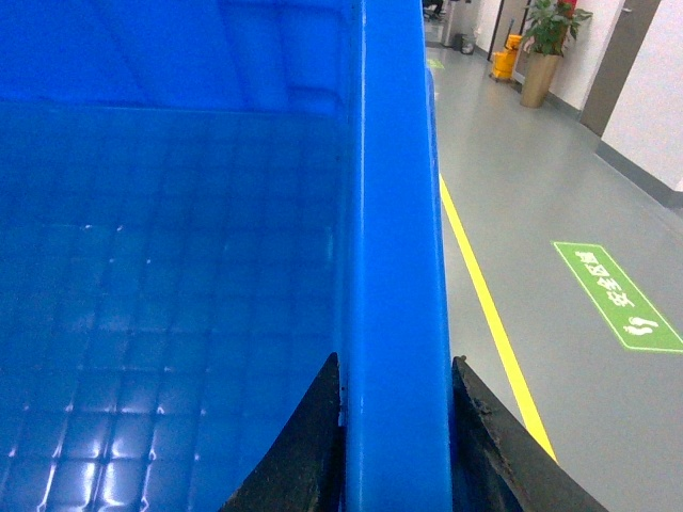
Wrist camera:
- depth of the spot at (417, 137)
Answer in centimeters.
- That's 8.9 cm.
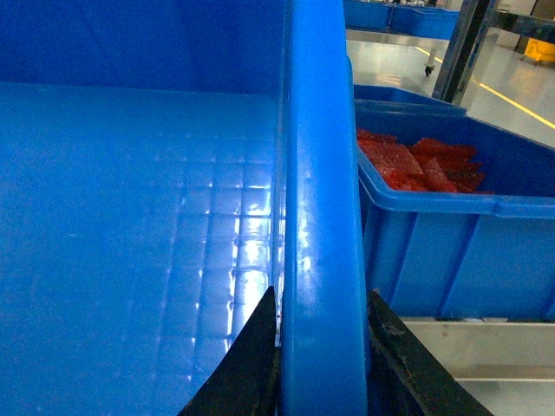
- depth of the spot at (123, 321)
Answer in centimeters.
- That's 21.5 cm.
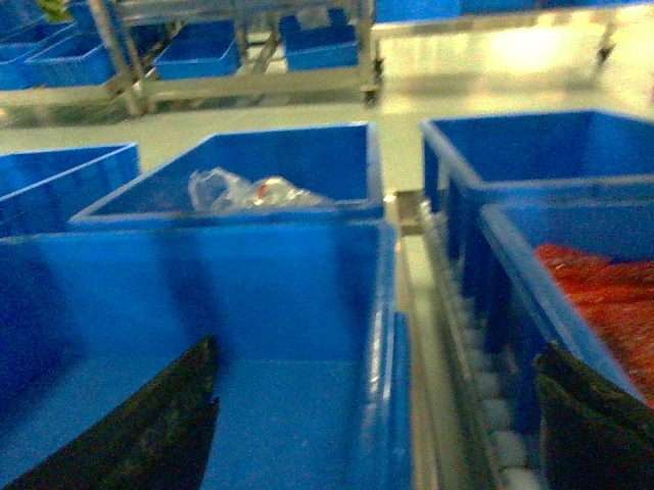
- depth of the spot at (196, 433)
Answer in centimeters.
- That's 8.8 cm.
